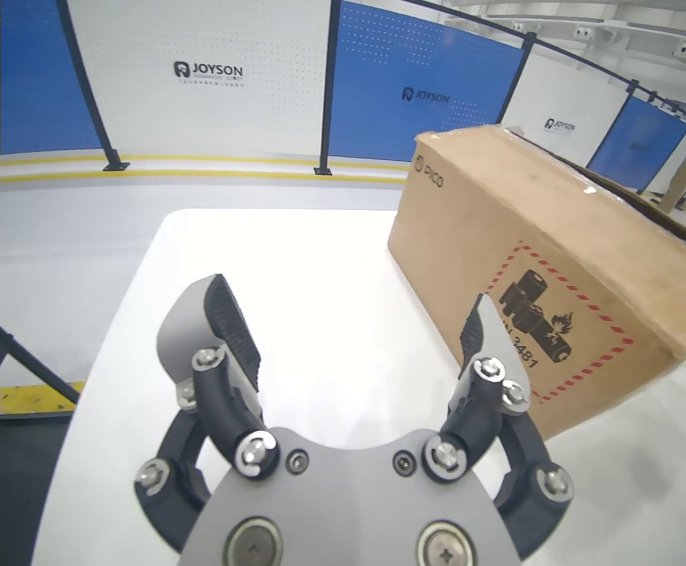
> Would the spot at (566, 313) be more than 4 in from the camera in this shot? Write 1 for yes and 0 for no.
1
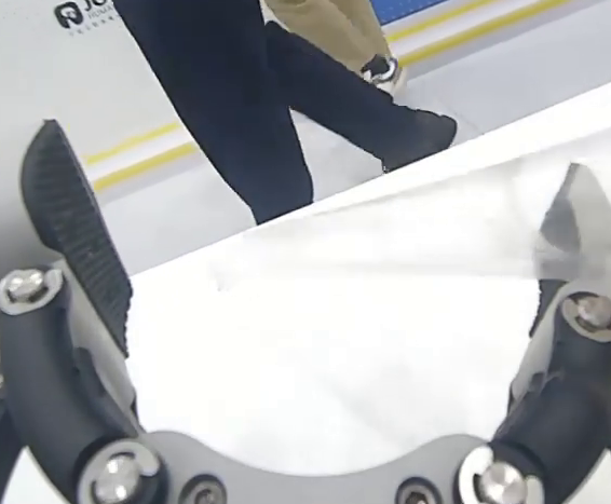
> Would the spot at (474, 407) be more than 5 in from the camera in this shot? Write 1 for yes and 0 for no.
1
